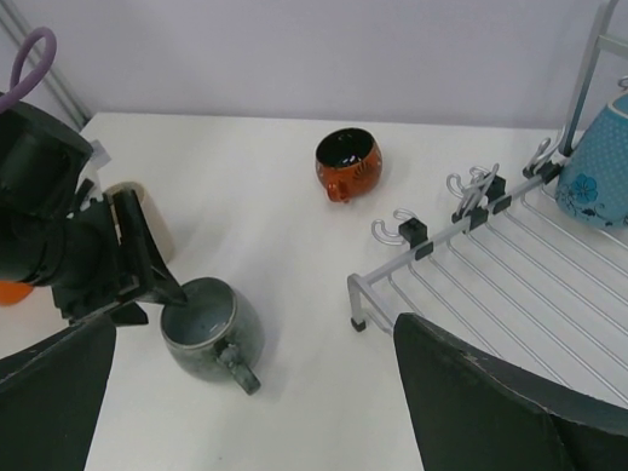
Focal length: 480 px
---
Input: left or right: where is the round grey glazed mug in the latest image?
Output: Left.
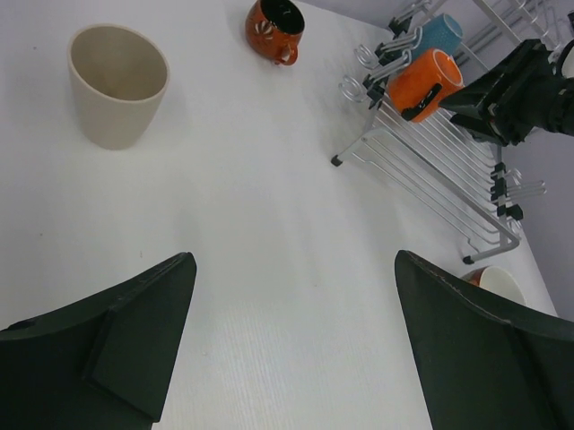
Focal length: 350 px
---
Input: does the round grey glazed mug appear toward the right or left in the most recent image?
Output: Left.
